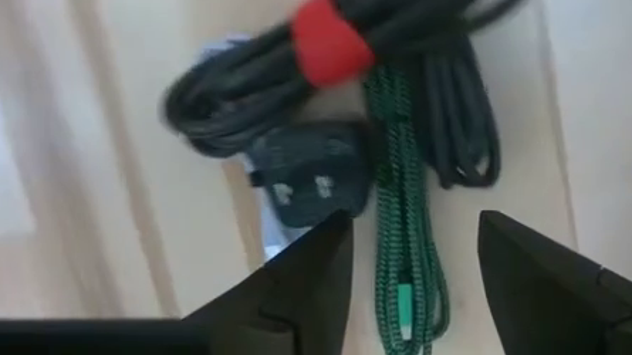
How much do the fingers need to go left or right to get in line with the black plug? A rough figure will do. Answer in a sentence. Taken left-right from the claw, the black plug is located 30 mm to the left.
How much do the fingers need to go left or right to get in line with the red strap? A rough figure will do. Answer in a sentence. Taken left-right from the claw, the red strap is located 23 mm to the left.
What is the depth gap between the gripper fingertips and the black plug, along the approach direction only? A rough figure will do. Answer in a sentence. Moving straight along its axis, the tool tip reaches the level of the black plug after 32 mm.
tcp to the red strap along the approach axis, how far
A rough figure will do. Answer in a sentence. The gripper's remaining advance to be level with the red strap is 36 mm.
